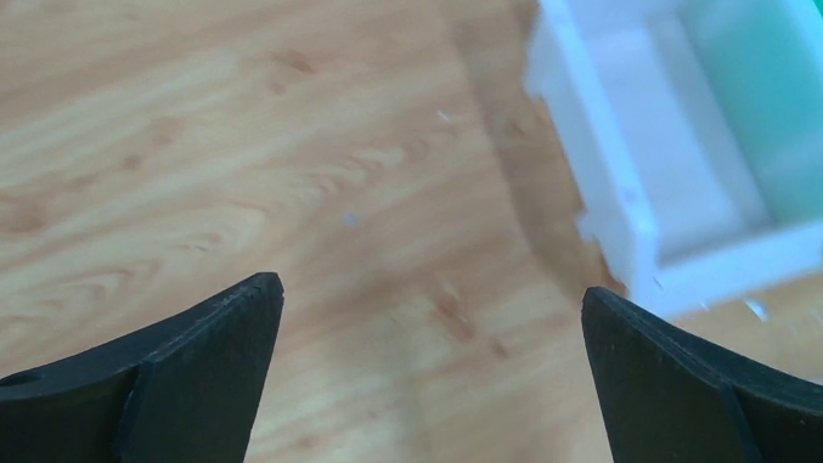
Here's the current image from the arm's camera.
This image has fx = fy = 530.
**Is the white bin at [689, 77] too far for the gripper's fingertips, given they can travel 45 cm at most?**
nope

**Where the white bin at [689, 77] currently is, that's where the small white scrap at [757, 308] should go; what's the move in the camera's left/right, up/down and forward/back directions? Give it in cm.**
left 2.4 cm, up 13.5 cm and forward 2.8 cm

